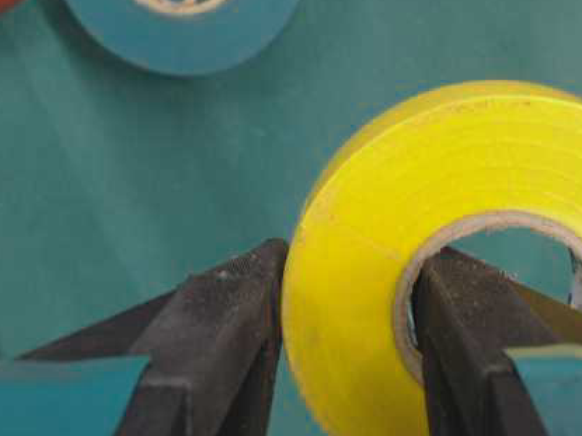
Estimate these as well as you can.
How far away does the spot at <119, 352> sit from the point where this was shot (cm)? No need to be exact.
10 centimeters
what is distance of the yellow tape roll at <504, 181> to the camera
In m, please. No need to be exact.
0.13 meters
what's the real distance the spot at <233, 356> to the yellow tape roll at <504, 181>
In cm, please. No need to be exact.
5 centimeters
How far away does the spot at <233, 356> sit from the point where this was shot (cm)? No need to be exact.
10 centimeters
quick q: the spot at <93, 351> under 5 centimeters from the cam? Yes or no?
no
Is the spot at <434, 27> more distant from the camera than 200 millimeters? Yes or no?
yes
